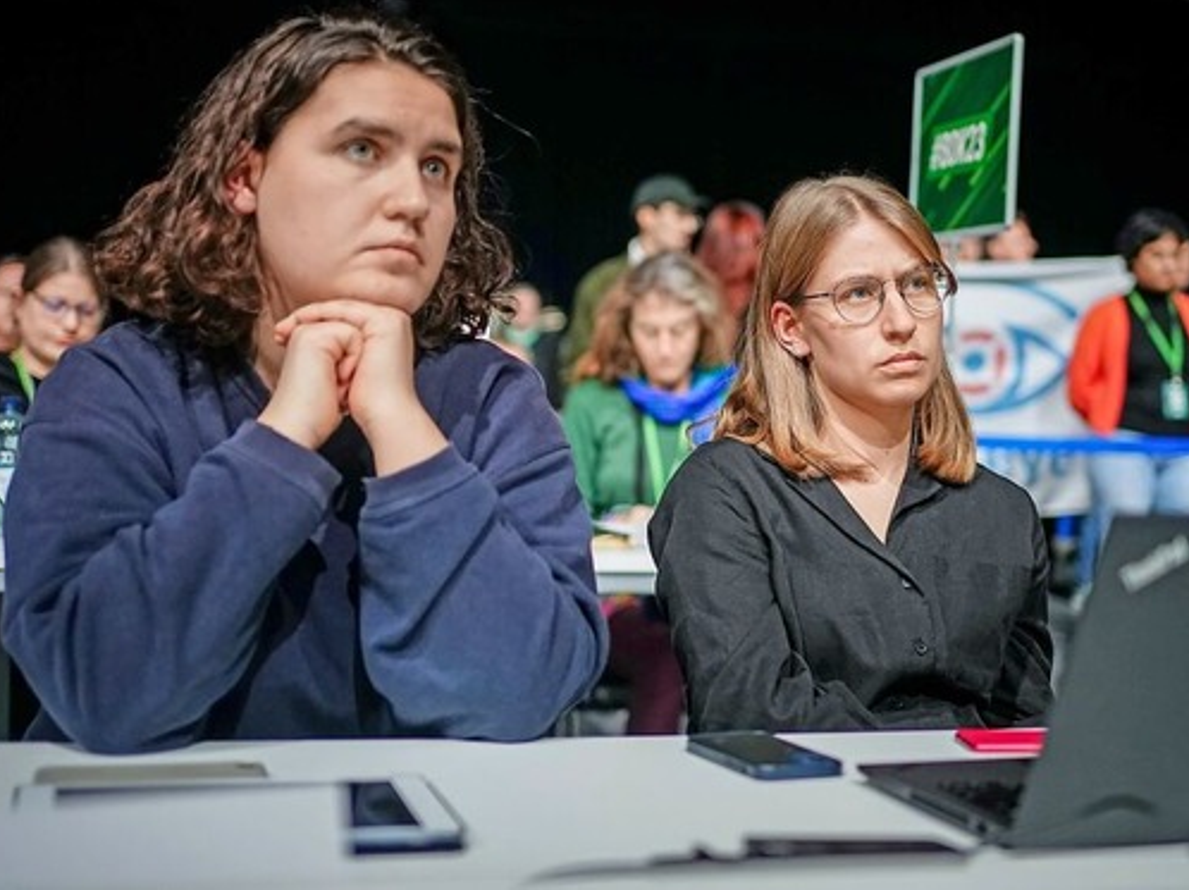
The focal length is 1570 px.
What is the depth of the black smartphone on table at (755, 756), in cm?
126.0
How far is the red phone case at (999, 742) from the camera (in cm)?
140.0
